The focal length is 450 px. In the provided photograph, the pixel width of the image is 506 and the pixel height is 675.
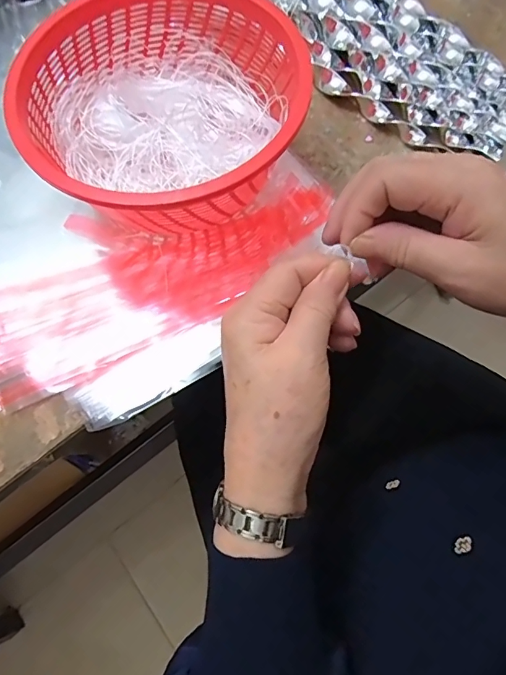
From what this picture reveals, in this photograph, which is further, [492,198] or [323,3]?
[323,3]

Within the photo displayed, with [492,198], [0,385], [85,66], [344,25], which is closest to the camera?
[492,198]

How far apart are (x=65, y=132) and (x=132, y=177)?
5.4 cm

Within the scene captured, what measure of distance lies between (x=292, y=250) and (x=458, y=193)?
0.129 metres

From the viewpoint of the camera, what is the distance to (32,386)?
29.2 cm

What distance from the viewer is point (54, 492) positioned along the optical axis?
82.9cm

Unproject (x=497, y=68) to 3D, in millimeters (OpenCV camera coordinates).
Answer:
(187, -205, 345)

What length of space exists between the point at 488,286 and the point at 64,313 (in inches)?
10.14

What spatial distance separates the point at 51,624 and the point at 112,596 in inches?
7.14

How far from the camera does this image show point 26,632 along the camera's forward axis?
1023mm

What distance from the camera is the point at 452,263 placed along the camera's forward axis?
21.6 cm

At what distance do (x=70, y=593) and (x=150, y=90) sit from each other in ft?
4.098

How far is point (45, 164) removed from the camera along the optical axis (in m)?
0.252

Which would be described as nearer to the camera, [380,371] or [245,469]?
[245,469]

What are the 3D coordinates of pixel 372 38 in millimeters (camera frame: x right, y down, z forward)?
(96, -242, 363)

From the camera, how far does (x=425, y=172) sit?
210mm

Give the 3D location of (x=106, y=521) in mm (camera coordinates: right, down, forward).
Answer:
(-323, 406, 983)

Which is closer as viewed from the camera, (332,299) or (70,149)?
(332,299)

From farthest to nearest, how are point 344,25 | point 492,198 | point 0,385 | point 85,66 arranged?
point 344,25
point 85,66
point 0,385
point 492,198

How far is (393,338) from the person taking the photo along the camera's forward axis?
40.0cm

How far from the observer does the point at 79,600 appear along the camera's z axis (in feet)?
3.808

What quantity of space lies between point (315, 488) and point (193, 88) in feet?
1.120

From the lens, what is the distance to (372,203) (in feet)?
0.732
